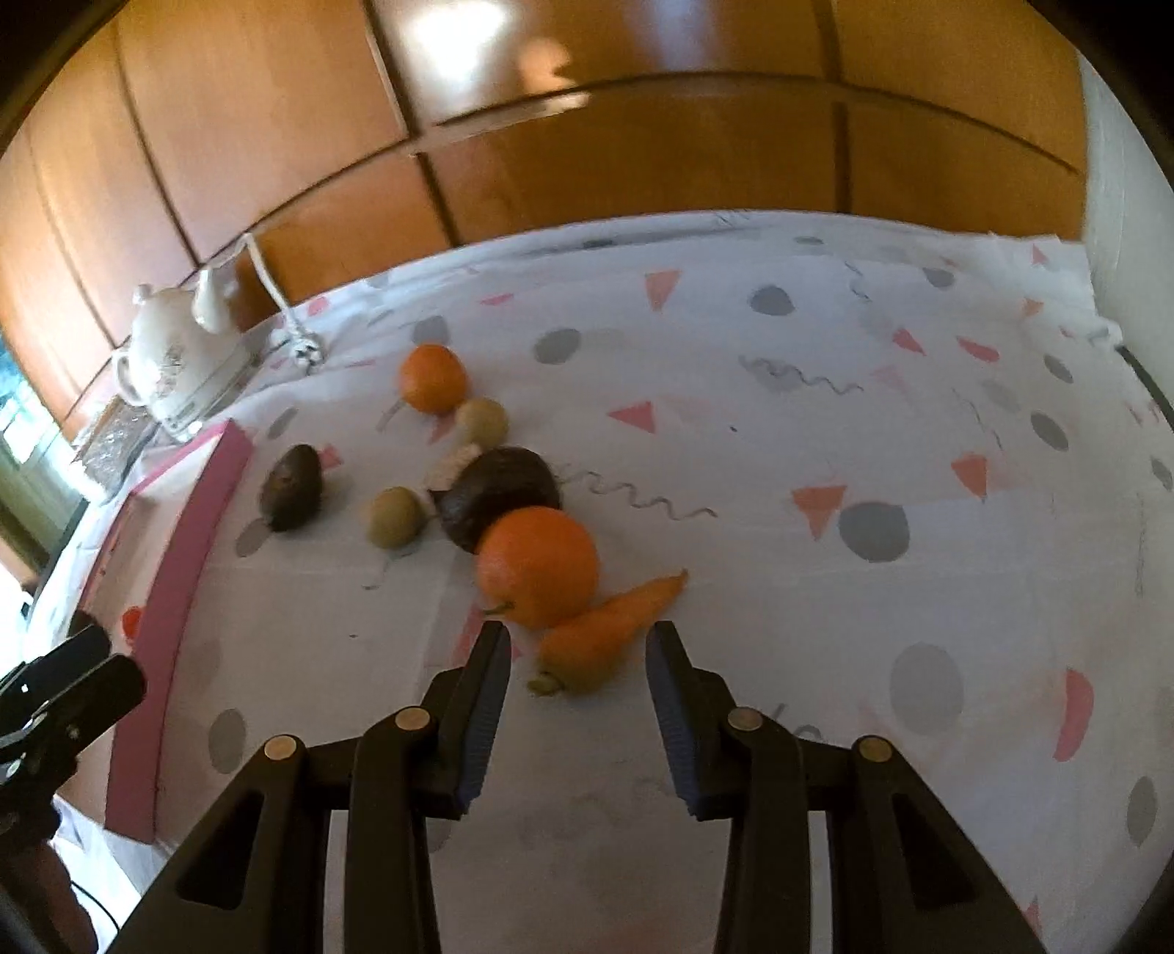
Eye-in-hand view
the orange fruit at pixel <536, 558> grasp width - 3.8cm.
